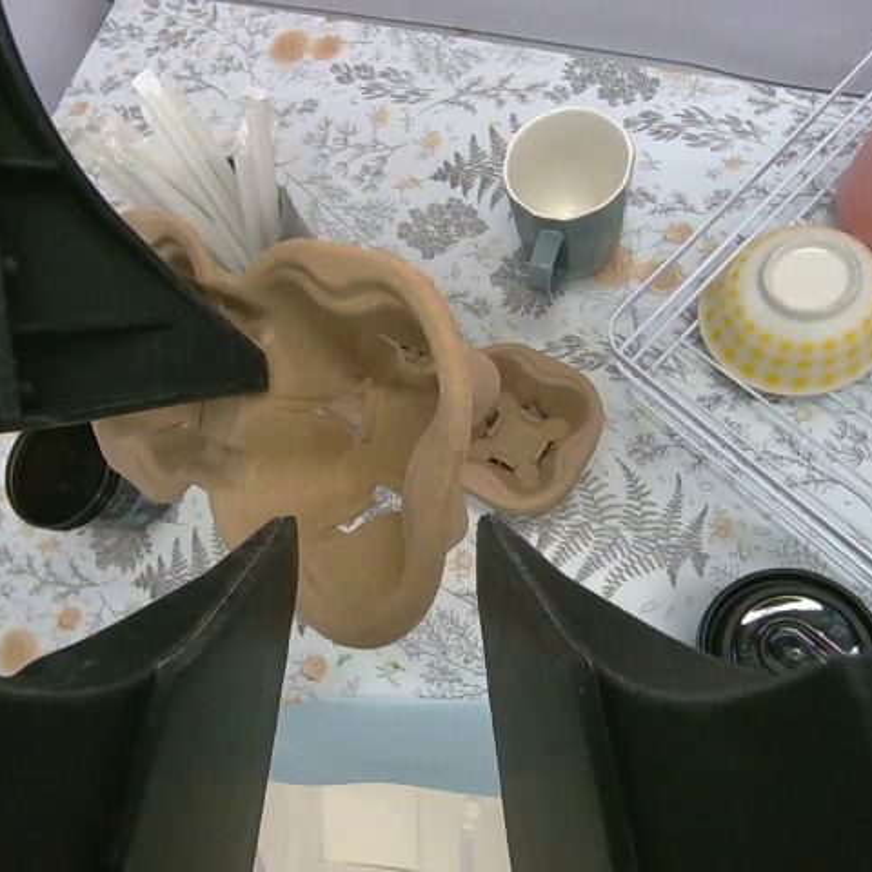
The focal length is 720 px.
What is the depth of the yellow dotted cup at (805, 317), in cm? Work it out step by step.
Real size ≈ 11.1 cm
Edges: (741, 253), (863, 375)
Size in pixels = √((863 − 741)² + (375 − 253)²) = 173 px
Distance from the camera = focal length × real size / size in pixels = 720 × 11.1 / 173 = 46.2 cm
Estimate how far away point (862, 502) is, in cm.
46.4
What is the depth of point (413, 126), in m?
0.629
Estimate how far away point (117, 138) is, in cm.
44.3
